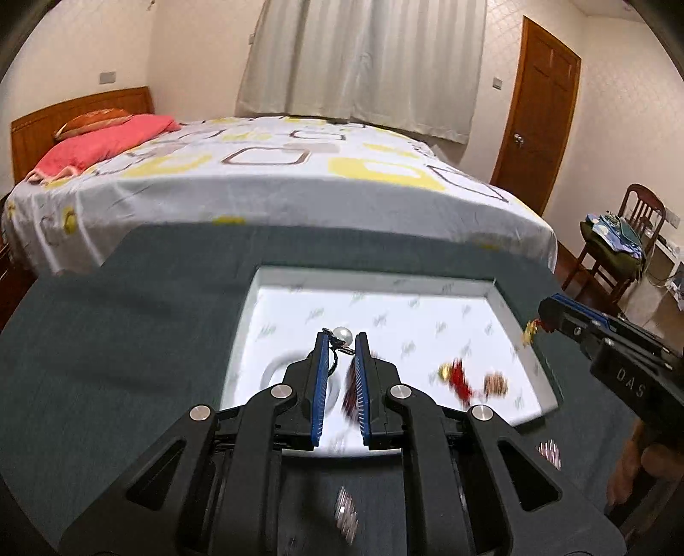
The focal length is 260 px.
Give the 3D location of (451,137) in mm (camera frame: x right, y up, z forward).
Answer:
(804, 1022, 1638)

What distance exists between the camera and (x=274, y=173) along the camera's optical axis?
19.07 inches

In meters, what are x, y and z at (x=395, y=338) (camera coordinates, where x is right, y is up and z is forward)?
(0.058, -0.068, 0.280)

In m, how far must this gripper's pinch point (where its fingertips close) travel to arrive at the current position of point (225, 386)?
0.120

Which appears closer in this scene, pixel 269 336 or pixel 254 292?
pixel 269 336

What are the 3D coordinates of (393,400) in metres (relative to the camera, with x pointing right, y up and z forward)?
(0.015, -0.037, 0.071)

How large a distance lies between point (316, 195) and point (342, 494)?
470 millimetres

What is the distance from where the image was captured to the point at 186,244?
0.398m

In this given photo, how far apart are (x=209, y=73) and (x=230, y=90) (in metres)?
0.241

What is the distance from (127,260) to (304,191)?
35.6cm

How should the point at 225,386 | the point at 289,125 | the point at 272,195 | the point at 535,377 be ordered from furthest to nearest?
the point at 289,125
the point at 272,195
the point at 535,377
the point at 225,386

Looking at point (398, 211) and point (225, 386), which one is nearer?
point (225, 386)

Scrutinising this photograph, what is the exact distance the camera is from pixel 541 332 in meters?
0.306

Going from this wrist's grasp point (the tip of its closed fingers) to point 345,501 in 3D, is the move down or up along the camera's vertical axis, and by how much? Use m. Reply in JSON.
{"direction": "down", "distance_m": 0.128}

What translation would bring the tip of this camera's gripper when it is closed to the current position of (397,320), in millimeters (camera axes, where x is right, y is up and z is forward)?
(64, -17, 170)

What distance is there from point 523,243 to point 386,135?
3.686 ft

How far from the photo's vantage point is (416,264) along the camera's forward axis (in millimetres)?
438

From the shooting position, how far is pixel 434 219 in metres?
0.517

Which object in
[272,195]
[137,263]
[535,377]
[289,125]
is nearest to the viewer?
[535,377]

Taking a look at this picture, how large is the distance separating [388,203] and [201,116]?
1.840m

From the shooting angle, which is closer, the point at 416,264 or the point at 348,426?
the point at 348,426

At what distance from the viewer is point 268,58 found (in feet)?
4.108

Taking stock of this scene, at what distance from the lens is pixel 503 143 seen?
5.543 feet

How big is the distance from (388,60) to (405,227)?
1.535 meters

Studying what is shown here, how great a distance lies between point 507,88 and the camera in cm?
139.7

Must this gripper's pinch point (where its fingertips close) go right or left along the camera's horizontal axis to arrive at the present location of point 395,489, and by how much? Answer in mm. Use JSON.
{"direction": "right", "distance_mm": 41}

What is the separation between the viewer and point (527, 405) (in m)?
0.212
